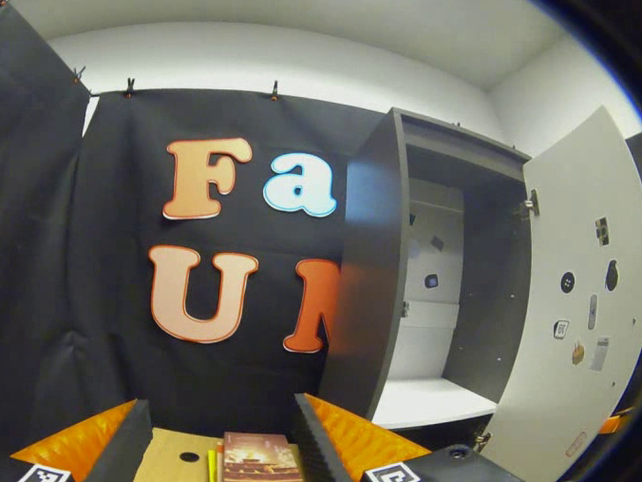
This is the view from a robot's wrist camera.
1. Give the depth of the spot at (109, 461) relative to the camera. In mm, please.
Approx. 58 mm.
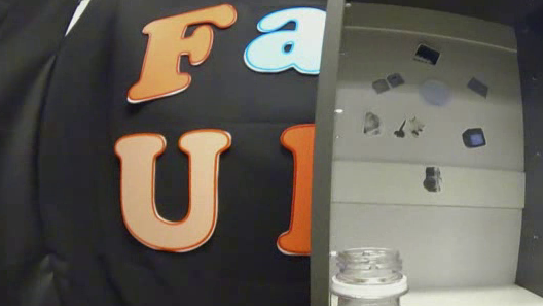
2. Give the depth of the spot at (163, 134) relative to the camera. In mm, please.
Approx. 825 mm.
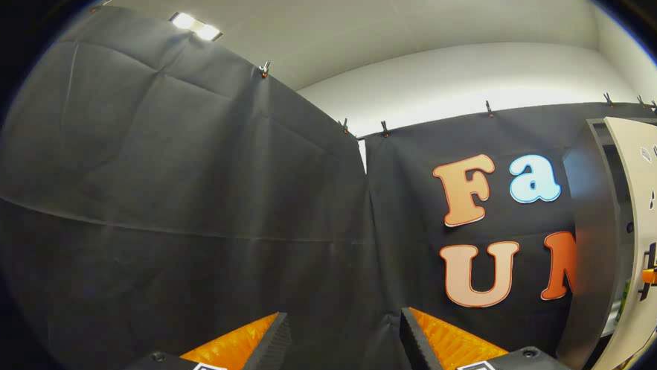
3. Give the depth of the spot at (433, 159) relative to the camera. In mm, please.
Approx. 1087 mm.
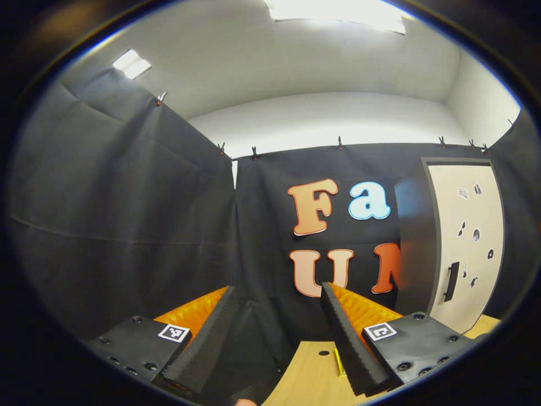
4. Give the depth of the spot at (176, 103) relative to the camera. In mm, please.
Approx. 2143 mm.
